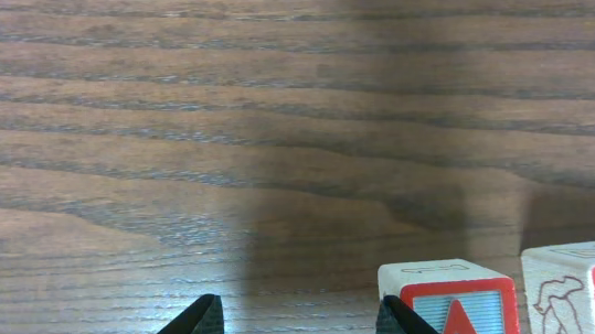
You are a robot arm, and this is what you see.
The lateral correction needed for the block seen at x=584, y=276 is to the right.
